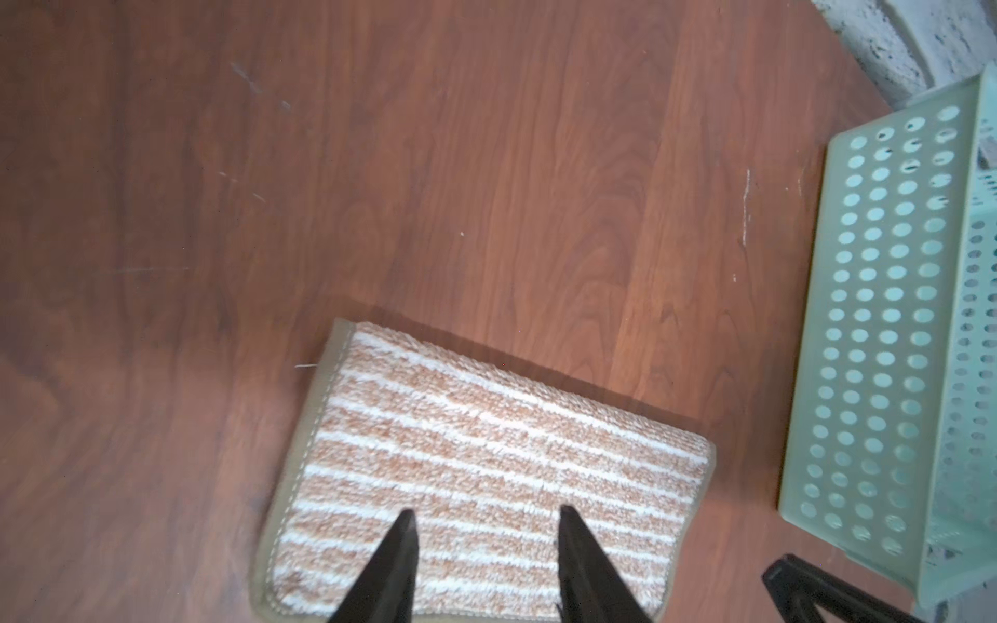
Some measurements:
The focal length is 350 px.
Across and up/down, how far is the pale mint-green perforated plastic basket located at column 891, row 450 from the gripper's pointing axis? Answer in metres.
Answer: 0.273 metres to the right and 0.095 metres down
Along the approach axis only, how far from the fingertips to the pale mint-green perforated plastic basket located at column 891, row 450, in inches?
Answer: 4.4 inches
